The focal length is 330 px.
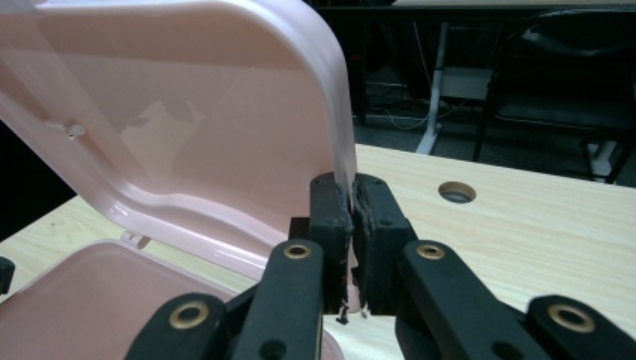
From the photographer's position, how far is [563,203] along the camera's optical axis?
0.419 m

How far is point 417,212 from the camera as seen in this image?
1.405 ft

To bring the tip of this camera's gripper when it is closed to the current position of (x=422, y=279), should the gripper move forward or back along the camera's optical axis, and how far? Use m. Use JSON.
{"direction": "back", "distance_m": 0.053}

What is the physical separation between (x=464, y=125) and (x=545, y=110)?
78.0 cm

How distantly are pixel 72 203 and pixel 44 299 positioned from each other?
34.1 centimetres

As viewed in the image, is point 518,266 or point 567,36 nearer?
point 518,266

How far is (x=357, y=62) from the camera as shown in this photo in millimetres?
1543

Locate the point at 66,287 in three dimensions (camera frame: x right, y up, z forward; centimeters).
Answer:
(-18.1, -7.8, 23.4)

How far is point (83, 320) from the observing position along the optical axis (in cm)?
25.0

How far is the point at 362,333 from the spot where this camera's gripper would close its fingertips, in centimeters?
23.6

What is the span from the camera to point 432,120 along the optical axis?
5.541 ft

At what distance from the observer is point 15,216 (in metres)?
0.934

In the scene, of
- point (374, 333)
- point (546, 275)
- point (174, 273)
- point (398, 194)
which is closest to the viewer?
point (174, 273)

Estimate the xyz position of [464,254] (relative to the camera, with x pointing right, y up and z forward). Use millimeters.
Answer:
(166, -85, 367)

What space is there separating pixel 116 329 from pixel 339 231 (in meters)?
0.295

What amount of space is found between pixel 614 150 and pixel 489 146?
493mm

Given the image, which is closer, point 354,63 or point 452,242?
point 452,242

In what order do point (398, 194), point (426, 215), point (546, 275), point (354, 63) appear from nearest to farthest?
point (546, 275)
point (426, 215)
point (398, 194)
point (354, 63)

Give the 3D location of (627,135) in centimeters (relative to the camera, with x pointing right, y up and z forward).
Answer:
(94.0, 13.2, 98.2)

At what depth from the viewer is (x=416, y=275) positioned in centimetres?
6.2

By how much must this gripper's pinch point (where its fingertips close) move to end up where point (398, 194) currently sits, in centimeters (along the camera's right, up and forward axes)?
(10.5, -1.4, 34.7)

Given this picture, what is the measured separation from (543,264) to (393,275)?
1.180 ft

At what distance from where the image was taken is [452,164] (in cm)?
51.0

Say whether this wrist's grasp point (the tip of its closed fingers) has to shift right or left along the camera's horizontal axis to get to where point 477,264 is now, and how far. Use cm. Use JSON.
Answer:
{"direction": "right", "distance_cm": 16.6}

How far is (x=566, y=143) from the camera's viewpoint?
164.5 centimetres

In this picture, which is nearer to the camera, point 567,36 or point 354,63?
point 567,36

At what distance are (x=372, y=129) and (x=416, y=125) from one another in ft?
0.839
